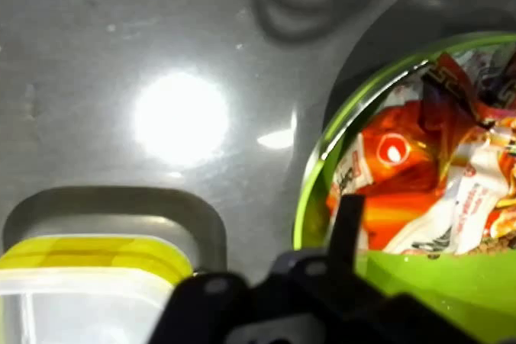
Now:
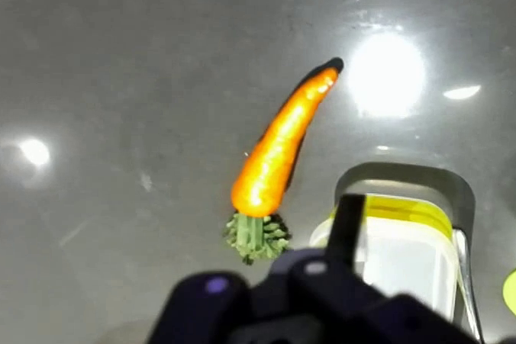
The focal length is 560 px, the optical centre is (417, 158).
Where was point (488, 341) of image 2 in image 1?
out of view
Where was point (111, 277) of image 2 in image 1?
out of view
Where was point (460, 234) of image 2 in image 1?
hidden
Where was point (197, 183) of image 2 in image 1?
out of view
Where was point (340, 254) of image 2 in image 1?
on the gripper
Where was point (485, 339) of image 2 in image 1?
out of view
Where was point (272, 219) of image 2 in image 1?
out of view
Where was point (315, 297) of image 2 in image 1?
on the gripper
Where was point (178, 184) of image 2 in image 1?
out of view
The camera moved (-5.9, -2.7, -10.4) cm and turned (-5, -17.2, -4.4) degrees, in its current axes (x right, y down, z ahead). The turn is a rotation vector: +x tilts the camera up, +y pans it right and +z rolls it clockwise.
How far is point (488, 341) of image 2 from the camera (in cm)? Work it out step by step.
In image 1: out of view, so can't triangulate
Depth by eye ≈ 52.1 cm
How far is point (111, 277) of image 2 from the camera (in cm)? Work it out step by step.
In image 1: out of view, so can't triangulate
Depth by eye ≈ 53.5 cm
